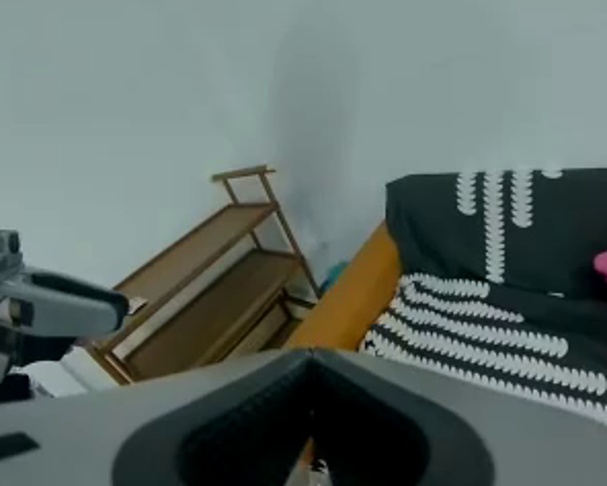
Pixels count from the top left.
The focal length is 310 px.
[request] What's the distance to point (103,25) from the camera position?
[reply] Point (103,25) sits 78.1 cm from the camera.
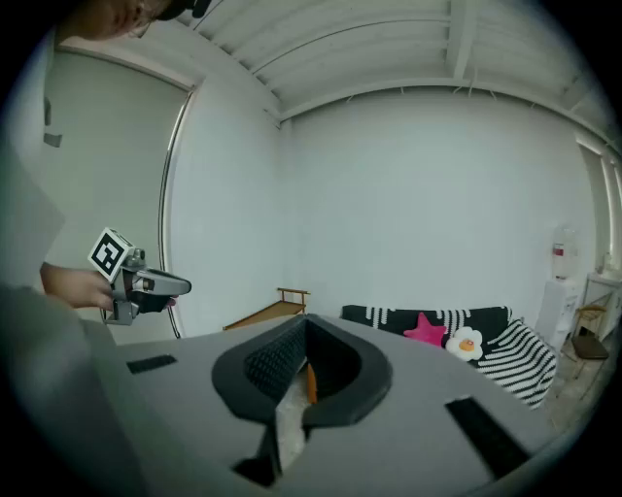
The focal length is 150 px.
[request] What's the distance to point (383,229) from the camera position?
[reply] Point (383,229) sits 115.4 cm from the camera.
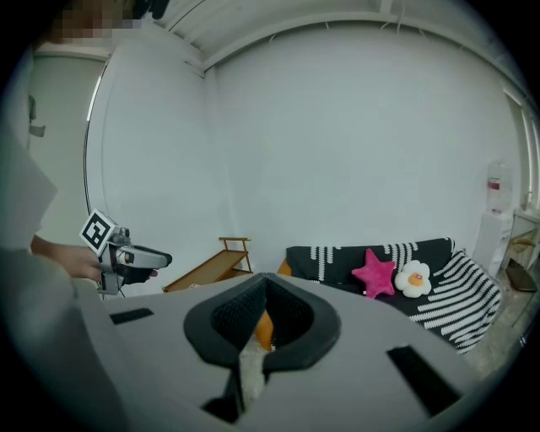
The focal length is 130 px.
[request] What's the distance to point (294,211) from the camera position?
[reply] Point (294,211) sits 102.5 cm from the camera.
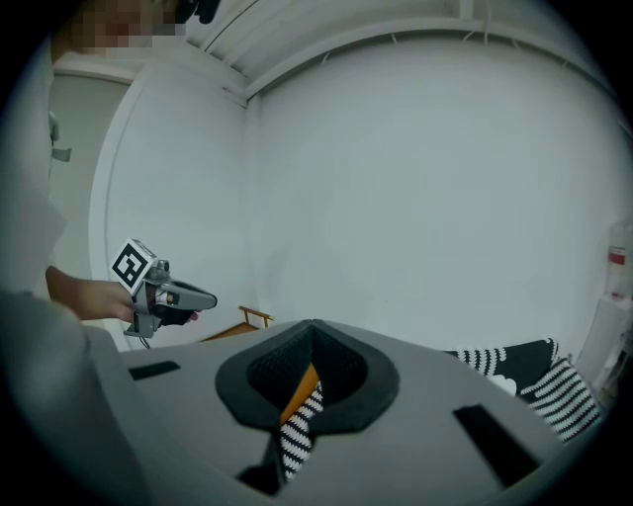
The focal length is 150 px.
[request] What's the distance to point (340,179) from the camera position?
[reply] Point (340,179) sits 73.9 cm from the camera.
